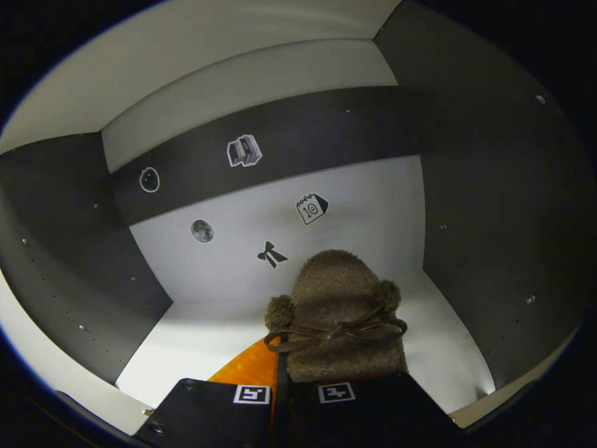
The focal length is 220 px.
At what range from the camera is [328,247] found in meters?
0.31

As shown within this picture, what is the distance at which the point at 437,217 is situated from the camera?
0.24 meters

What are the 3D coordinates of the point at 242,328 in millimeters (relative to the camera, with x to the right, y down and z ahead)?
(-84, 178, 276)

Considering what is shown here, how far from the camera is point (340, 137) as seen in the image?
251 millimetres

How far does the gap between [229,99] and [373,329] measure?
0.32 metres

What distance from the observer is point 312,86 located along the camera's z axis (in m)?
0.23

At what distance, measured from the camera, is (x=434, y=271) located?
0.27 meters

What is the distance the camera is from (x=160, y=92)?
0.732ft

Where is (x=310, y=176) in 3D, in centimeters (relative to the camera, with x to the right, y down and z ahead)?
(1.6, -7.1, 27.2)

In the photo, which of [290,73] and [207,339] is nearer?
[290,73]

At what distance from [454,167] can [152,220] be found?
0.44 meters

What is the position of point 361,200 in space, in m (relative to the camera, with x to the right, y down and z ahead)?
(0.086, -0.036, 0.280)

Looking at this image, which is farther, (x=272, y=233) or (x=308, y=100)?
(x=272, y=233)

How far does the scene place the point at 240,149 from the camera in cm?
26.2

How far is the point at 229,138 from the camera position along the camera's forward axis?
0.26 m

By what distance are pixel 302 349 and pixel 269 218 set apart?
0.22m

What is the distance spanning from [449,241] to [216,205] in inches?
12.63

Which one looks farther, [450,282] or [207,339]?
[207,339]

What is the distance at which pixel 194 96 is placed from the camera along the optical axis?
0.757 ft

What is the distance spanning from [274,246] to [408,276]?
224mm

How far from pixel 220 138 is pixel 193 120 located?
0.06 meters
